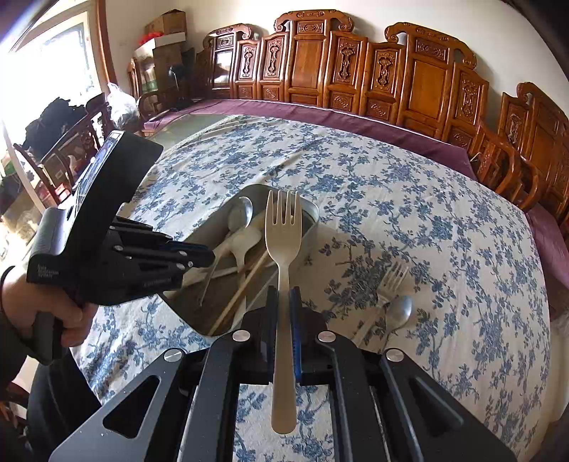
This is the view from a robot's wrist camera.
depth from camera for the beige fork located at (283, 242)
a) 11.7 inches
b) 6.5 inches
b)
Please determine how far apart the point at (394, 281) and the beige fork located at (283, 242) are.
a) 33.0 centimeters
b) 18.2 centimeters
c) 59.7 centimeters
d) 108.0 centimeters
b)
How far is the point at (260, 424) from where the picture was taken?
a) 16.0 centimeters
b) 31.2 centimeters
a)
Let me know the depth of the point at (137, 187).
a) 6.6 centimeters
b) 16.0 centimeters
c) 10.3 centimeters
c)
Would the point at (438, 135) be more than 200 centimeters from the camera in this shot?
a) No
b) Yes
a)
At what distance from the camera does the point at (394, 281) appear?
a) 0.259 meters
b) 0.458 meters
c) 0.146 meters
a)
